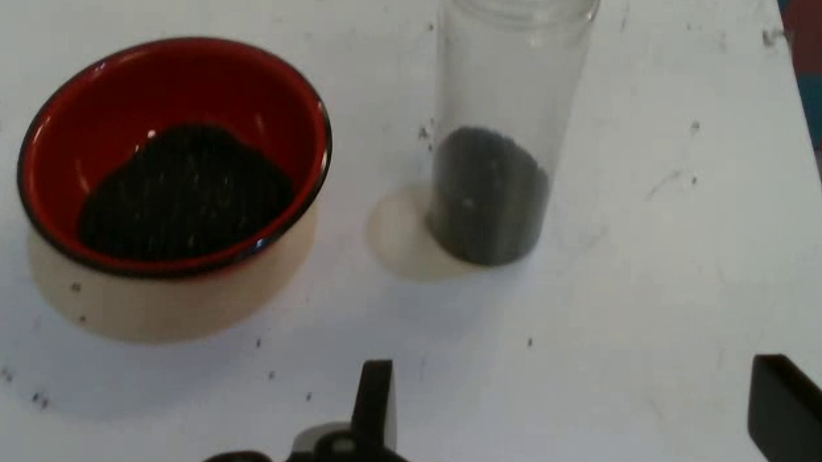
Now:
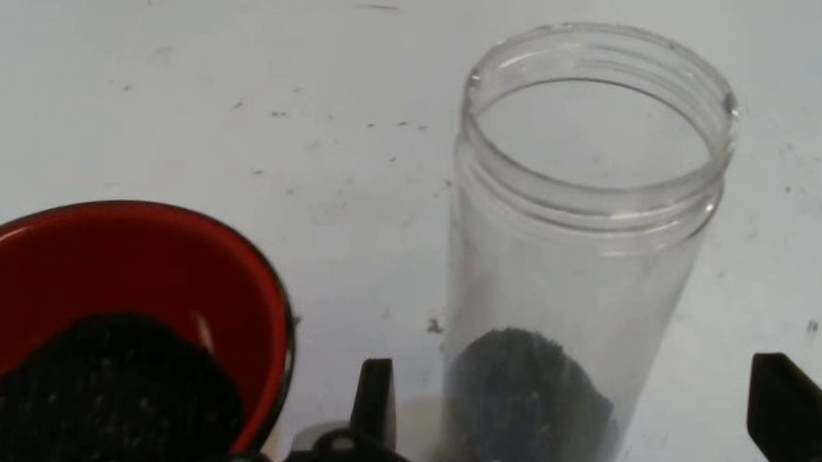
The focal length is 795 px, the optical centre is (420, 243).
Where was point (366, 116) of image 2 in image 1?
out of view
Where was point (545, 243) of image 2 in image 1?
[496, 40]
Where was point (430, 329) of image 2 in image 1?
[421, 135]
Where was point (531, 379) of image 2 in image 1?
[490, 135]
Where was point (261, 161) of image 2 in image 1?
[282, 13]
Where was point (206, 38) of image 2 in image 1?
out of view
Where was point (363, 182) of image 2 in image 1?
[364, 28]
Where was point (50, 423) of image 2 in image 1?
[165, 193]
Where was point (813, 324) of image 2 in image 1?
[695, 123]
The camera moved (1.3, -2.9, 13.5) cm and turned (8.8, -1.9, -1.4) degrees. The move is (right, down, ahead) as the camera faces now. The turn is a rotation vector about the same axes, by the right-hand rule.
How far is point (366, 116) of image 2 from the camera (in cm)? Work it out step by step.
Match in image 1: out of view, so can't triangulate
Depth ≈ 45.3 cm
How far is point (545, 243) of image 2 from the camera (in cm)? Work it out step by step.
Match in image 1: (496, 40)
Lens distortion: small
With the camera's turn undone = (496, 40) rotated by (-8.8, 1.9, 1.4) degrees = (524, 168)
Disparity in y = 168 − 243 = -75 px
Pixels from centre = 168 − 243 = -75 px
Depth = (focal length × move down − pixels from centre × move ahead) ÷ disparity = (795 × (-2.9) − (-75) × 13.5) ÷ (-75) = (-2305.5 − (-1012.5)) ÷ (-75) = -1293 ÷ (-75) = 17.2 cm
